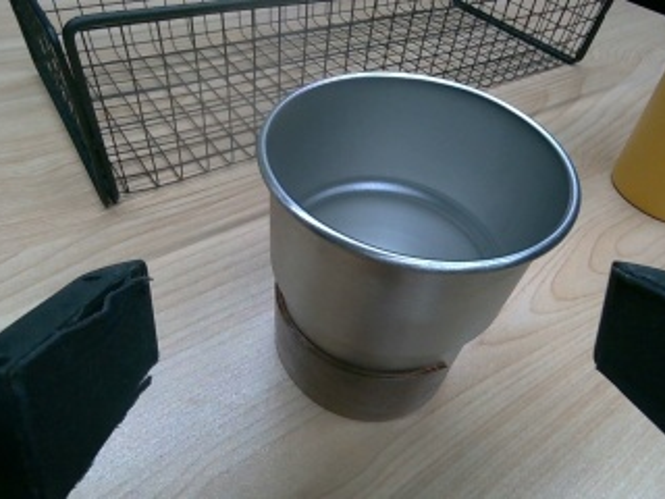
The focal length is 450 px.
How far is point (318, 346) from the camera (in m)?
0.13
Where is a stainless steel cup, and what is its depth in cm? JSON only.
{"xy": [420, 181], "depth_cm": 15.7}
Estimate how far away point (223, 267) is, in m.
0.19
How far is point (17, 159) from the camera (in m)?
0.22
